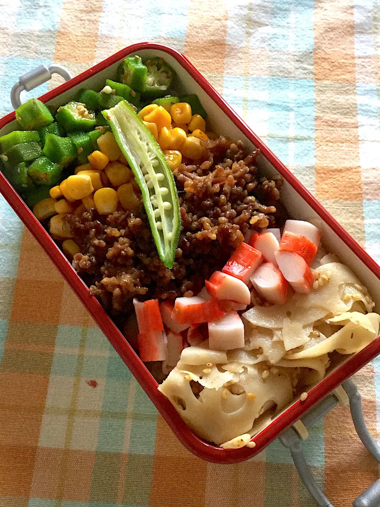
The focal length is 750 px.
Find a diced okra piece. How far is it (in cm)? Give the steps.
Location: (75, 117)
Edge pixels: (57, 113), (95, 122)
Size in the image = √((95 − 57)² + (122 − 113)²) = 39 px
Real size ≈ 1.8 cm
Depth = focal length × real size ÷ size in the image = 750 × 1.8 ÷ 39 = 34.6 cm
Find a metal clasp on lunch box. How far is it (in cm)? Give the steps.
Location: (36, 81)
Edge pixels: (10, 94), (63, 67)
Size in the image = √((63 − 10)² + (94 − 67)²) = 59 px
Real size ≈ 2.8 cm
Depth = focal length × real size ÷ size in the image = 750 × 2.8 ÷ 59 = 35.6 cm
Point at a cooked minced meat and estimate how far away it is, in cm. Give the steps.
Location: (202, 234)
Edge pixels: (88, 283), (279, 178)
Size in the image = √((279 − 88)² + (283 − 178)²) = 218 px
Real size ≈ 9.4 cm
Depth = focal length × real size ÷ size in the image = 750 × 9.4 ÷ 218 = 32.3 cm
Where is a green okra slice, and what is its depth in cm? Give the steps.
Location: (149, 178)
Edge pixels: (121, 101), (171, 266)
Size in the image = √((171 − 121)² + (266 − 101)²) = 172 px
Real size ≈ 7.4 cm
Depth = focal length × real size ÷ size in the image = 750 × 7.4 ÷ 172 = 32.3 cm
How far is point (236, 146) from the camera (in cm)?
34.0
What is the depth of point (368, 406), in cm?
35.7
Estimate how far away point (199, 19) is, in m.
0.418
